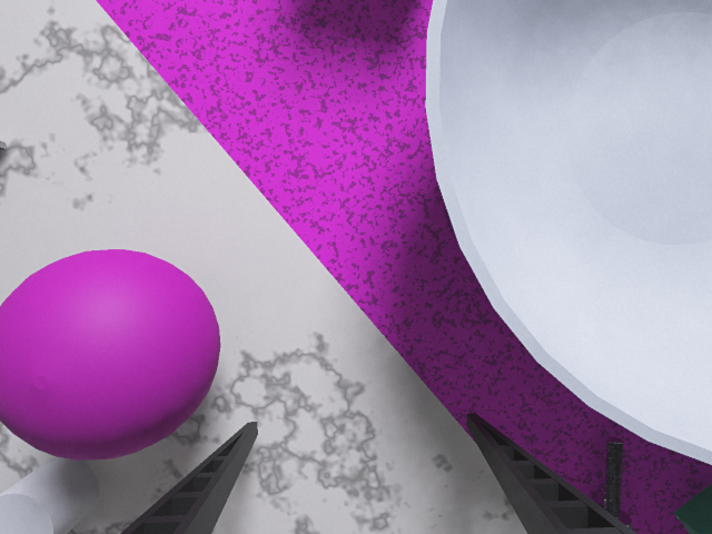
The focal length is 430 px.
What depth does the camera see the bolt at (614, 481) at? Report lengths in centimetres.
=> 14.4 cm
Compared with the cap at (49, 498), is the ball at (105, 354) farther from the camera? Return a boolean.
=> false
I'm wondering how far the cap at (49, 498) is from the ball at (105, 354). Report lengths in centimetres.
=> 7.4 cm
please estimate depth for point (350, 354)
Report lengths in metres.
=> 0.150 m
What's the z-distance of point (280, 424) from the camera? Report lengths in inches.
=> 6.0 in
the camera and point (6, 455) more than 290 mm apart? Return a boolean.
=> false
